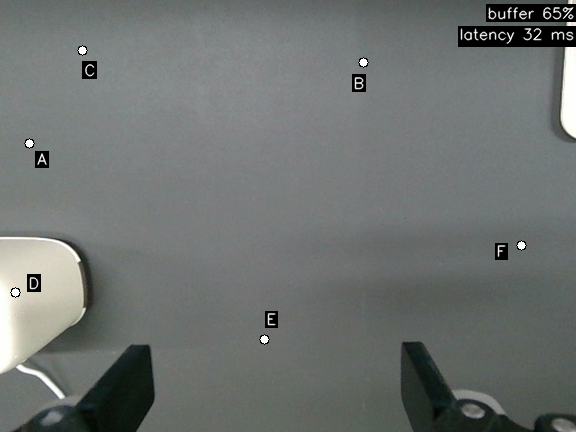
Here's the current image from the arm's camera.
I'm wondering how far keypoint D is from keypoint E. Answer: 0.327 m
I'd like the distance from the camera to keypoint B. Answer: 0.556 m
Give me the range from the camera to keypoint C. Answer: 0.577 m
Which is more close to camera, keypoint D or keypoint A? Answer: Keypoint D
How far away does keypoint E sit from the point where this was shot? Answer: 0.643 m
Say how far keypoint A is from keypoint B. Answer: 0.477 m
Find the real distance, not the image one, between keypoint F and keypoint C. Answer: 0.663 m
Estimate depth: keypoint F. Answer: 0.590 m
